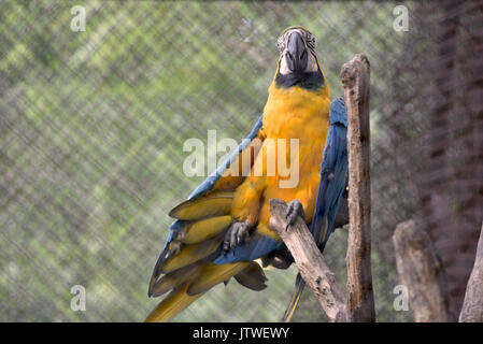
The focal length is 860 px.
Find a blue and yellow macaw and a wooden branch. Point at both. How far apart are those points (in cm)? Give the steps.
Blue and yellow macaw: at (245, 197), depth: about 128.1 cm
Wooden branch: at (358, 191), depth: about 103.7 cm
Gap in the image plane: about 13.5 cm
Depth gap = 128.1 - 103.7 = 24.4 cm
Straight-line distance = sqrt(gap in the image plane^2 + depth gap^2) = sqrt(13.5^2 + 24.4^2) = 27.9 cm
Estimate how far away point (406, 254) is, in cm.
116.4
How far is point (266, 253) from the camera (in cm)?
129.9
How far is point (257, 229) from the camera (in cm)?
129.4
